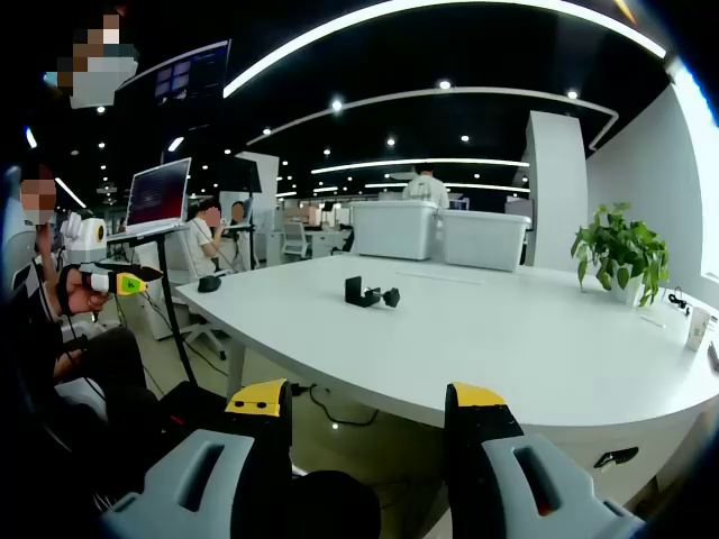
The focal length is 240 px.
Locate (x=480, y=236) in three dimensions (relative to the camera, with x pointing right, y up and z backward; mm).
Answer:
(470, 146, -924)

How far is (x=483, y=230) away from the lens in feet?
2.983

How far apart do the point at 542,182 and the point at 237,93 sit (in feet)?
14.349

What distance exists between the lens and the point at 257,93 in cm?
251.7

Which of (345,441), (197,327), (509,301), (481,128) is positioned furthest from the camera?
(481,128)

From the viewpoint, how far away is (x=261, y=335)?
1.066 ft

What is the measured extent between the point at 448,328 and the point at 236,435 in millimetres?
368

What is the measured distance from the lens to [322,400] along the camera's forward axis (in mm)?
1172

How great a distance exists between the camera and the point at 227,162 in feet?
5.472

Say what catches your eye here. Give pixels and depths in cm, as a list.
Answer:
- fixture [370, 295]: 47.3 cm
- desk [506, 337]: 32.7 cm
- stand [169, 294]: 74.2 cm

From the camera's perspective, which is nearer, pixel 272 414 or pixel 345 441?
pixel 272 414

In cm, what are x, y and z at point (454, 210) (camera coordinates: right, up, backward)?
(36.2, 25.7, -94.5)

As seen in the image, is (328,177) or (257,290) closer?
(257,290)

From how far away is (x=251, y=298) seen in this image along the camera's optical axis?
49.5 cm

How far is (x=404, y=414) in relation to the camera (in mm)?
201

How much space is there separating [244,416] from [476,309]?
0.483 metres

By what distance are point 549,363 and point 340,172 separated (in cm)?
557.2

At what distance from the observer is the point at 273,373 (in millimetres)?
1350
